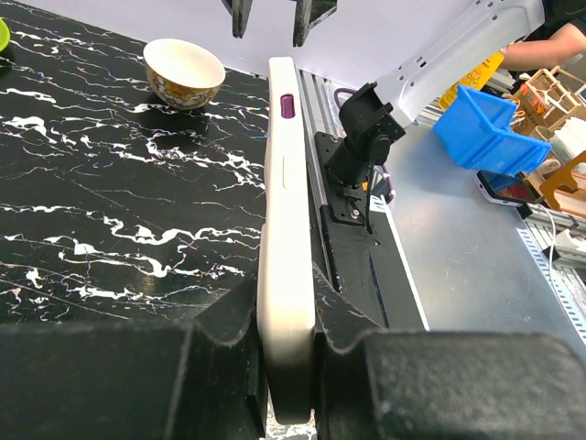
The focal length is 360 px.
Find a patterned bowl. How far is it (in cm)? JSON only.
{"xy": [186, 75], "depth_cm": 54.6}
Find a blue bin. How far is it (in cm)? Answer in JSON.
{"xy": [474, 133], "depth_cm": 75.6}
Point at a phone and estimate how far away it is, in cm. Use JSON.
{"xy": [501, 188], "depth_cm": 79.1}
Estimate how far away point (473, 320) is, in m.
0.53
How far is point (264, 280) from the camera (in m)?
0.09
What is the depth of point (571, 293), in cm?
67.9
